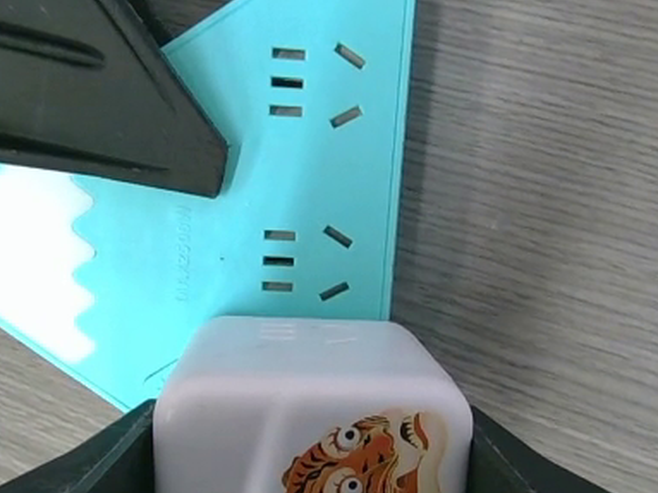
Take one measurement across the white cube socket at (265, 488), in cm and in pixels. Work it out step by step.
Real span ≈ 5.3 cm
Endpoints: (157, 487), (463, 492)
Apparent span = sqrt((463 - 157)^2 + (492 - 487)^2) = 306 px
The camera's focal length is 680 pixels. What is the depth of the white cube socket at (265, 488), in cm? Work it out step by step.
Depth = focal length * real span / apparent span = 680 * 5.3 / 306 = 11.8 cm
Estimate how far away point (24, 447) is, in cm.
25.3
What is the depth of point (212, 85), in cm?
15.5
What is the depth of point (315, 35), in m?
0.153
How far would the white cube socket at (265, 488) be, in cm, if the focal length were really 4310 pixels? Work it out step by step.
Depth = focal length * real span / apparent span = 4310 * 5.3 / 306 = 74.7 cm
